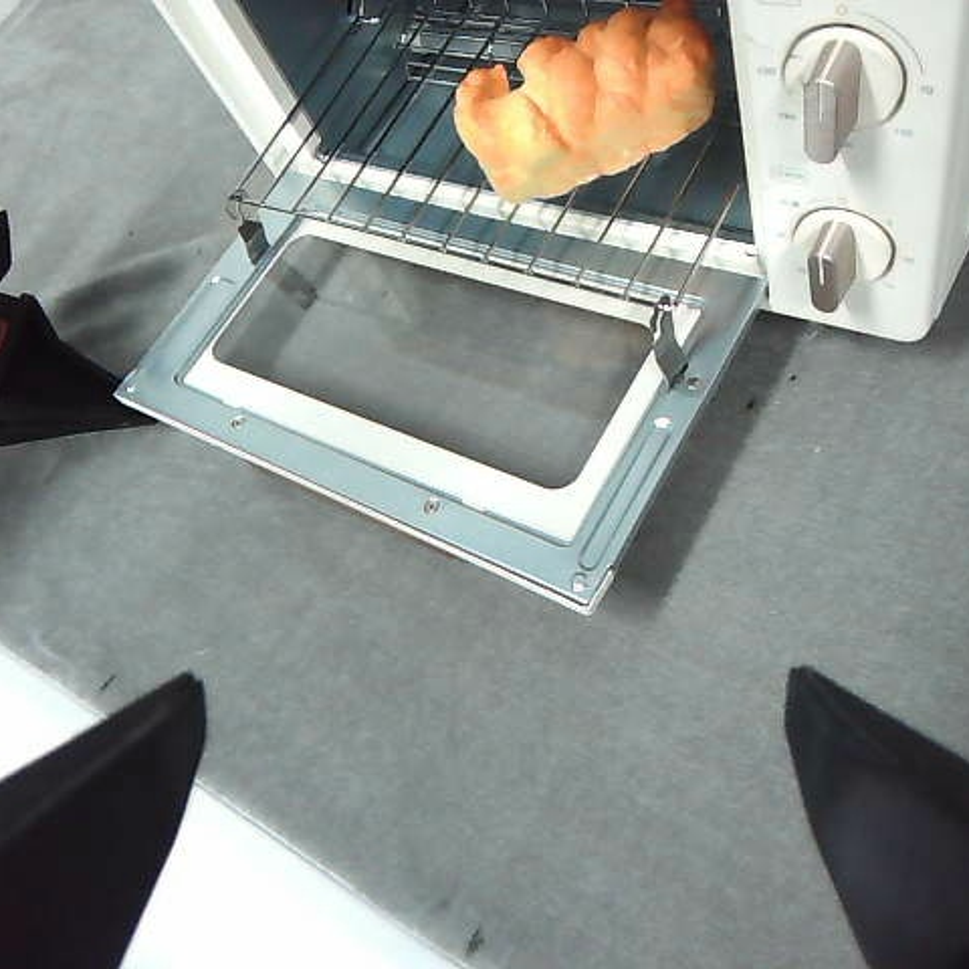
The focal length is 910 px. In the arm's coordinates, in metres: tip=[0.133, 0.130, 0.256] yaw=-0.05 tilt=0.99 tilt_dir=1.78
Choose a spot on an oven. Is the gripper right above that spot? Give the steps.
Oven: at (475, 368)
Going straight down, the gripper lands at: (745, 923)
Gap right in the image ≈ -0.097 m
Gap up in the image ≈ 0.257 m
Image right, in the arm's axes = (cos(yaw), sin(yaw)) = (cos(-0.05), sin(-0.05)) = (0.999, -0.050)
Image up, in the arm's axes = (-sin(yaw), cos(yaw)) = (0.050, 0.999)
Move = gap right * image right + gap up * image up = -0.097 * (0.999, -0.050) + 0.257 * (0.050, 0.999) = (-0.084, 0.262) m
Goal = tip + move = (0.133, 0.130) + (-0.084, 0.262) = (0.049, 0.392) m
Length of the move = sqrt((-0.084)^2 + 0.262^2) = 0.275 m
Lined up (within 0.02 m)? 0.275 >= 0.02, so no
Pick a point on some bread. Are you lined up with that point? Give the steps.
Bread: at (606, 99)
Going straight down, the gripper lands at: (745, 923)
Gap right in the image ≈ 0.003 m
Gap up in the image ≈ 0.272 m
Image right, in the arm's axes = (cos(yaw), sin(yaw)) = (cos(-0.05), sin(-0.05)) = (0.999, -0.050)
Image up, in the arm's axes = (-sin(yaw), cos(yaw)) = (0.050, 0.999)
Move = gap right * image right + gap up * image up = 0.003 * (0.999, -0.050) + 0.272 * (0.050, 0.999) = (0.017, 0.272) m
Goal = tip + move = (0.133, 0.130) + (0.017, 0.272) = (0.150, 0.402) m
Length of the move = sqrt(0.017^2 + 0.272^2) = 0.273 m
Lined up (within 0.02 m)? 0.273 >= 0.02, so no
